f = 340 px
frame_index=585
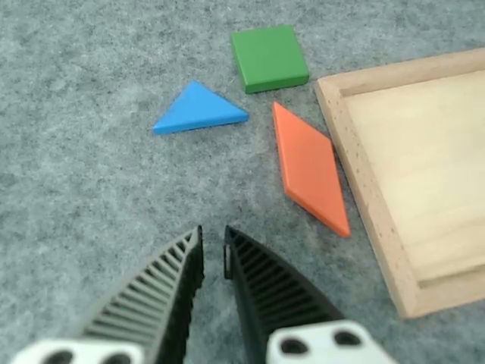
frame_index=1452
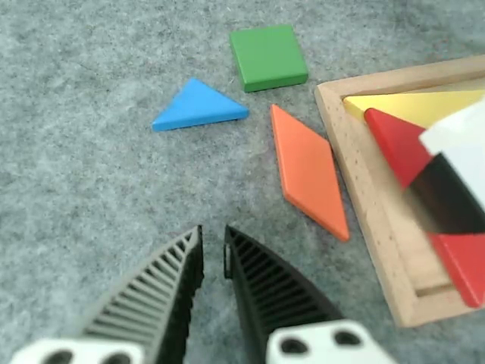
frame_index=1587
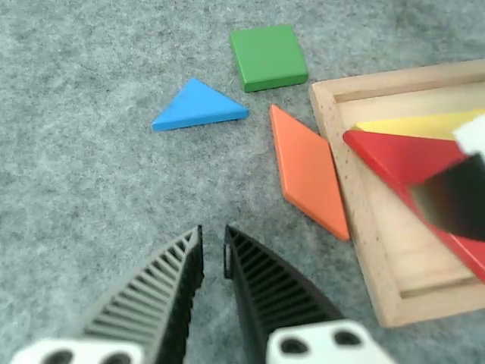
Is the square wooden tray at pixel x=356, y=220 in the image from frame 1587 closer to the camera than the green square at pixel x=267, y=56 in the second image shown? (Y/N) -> Y
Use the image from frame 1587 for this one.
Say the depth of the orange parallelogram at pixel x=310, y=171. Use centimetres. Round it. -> 15
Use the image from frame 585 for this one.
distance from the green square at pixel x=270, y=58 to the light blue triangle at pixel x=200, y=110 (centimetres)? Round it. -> 5
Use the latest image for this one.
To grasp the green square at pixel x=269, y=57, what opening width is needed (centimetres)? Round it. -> 3
